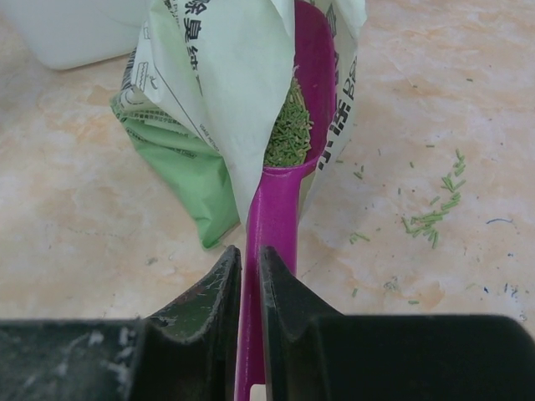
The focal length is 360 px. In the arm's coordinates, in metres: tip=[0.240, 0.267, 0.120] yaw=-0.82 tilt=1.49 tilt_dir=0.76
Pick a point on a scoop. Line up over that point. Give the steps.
Scoop: at (273, 217)
Spot straight below the gripper: (264, 330)
Gap right in the image ≈ 0.009 m
Gap up in the image ≈ 0.015 m
Image right, in the arm's axes = (cos(yaw), sin(yaw)) = (cos(-0.82), sin(-0.82)) = (0.682, -0.731)
Image up, in the arm's axes = (-sin(yaw), cos(yaw)) = (0.731, 0.682)
Move = gap right · image right + gap up · image up = 0.009 · (0.682, -0.731) + 0.015 · (0.731, 0.682) = (0.017, 0.004) m
Target = tip + move = (0.240, 0.267) + (0.017, 0.004) = (0.257, 0.271) m
Length of the move = √(0.017² + 0.004²) = 0.017 m
Already lined up (within 0.02 m)? 0.017 < 0.02, so yes
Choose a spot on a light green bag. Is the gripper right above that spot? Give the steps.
Light green bag: at (187, 163)
Spot straight below the gripper: (264, 330)
Gap right in the image ≈ -0.055 m
Gap up in the image ≈ 0.110 m
Image right, in the arm's axes = (cos(yaw), sin(yaw)) = (cos(-0.82), sin(-0.82)) = (0.682, -0.731)
Image up, in the arm's axes = (-sin(yaw), cos(yaw)) = (0.731, 0.682)
Move = gap right · image right + gap up · image up = -0.055 · (0.682, -0.731) + 0.110 · (0.731, 0.682) = (0.043, 0.115) m
Target = tip + move = (0.240, 0.267) + (0.043, 0.115) = (0.283, 0.382) m
Length of the move = √(0.043² + 0.115²) = 0.123 m
Lined up (within 0.02 m)? 0.123 ≥ 0.02, so no
